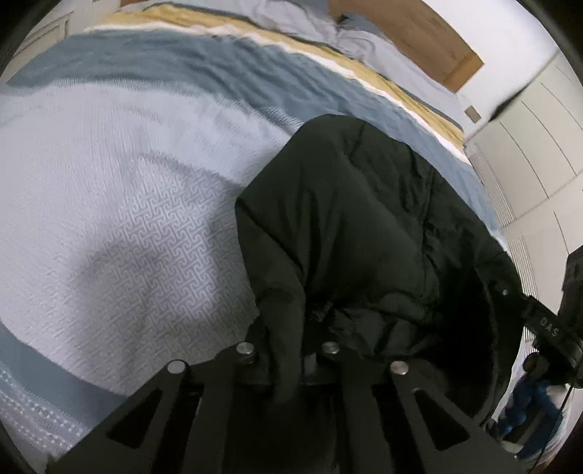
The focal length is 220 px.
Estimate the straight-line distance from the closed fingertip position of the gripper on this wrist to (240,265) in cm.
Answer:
4.6

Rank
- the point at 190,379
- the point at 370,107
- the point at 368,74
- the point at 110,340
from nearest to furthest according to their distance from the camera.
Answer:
1. the point at 190,379
2. the point at 110,340
3. the point at 370,107
4. the point at 368,74

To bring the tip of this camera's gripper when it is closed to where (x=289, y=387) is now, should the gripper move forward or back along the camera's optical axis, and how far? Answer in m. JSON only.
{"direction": "back", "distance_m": 0.057}

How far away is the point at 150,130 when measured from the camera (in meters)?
0.169

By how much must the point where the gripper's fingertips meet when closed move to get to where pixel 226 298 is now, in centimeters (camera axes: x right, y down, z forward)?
(-4.1, 0.0, 1.1)

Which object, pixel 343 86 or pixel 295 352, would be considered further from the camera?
pixel 343 86

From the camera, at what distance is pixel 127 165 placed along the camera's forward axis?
148 millimetres

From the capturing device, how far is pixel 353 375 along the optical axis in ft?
0.216

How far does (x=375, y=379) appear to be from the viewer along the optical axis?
0.208 ft

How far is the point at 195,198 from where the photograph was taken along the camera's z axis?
0.159 meters

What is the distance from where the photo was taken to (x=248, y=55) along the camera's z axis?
11.71 inches

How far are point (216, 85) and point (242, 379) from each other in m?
0.317

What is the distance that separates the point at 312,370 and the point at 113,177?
0.199 meters

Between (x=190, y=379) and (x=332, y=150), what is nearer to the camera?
(x=190, y=379)

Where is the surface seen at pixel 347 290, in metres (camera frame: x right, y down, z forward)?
(0.037, 0.028, 0.135)

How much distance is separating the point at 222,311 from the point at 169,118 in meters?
0.199

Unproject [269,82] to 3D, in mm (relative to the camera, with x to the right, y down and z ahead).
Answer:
(-29, -245, 271)

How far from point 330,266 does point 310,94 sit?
29.8 centimetres

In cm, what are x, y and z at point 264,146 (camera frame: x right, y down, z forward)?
(-2.4, -9.8, 20.7)

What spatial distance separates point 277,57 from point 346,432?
0.514 m

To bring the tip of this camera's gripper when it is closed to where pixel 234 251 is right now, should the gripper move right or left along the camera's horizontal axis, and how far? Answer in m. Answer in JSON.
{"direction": "left", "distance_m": 0.038}

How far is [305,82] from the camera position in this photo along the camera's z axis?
1.017 ft

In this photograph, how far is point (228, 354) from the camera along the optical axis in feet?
0.258

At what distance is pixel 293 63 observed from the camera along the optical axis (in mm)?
337

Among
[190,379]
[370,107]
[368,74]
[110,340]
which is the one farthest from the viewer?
[368,74]

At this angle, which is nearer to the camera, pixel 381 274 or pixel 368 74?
pixel 381 274

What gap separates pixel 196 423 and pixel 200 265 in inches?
4.39
